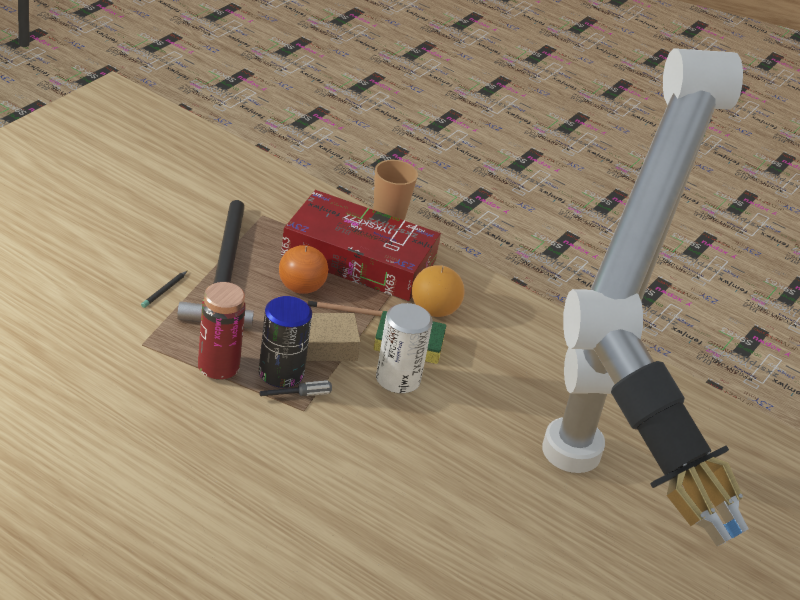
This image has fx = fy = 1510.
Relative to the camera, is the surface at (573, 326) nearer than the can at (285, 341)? Yes.
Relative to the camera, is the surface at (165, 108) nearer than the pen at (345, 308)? No.
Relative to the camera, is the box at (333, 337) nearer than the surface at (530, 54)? Yes.
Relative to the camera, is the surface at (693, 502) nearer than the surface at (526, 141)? Yes.
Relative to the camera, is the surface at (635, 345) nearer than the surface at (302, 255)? Yes.
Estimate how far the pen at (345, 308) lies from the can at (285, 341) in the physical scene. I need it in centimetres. 22 cm.
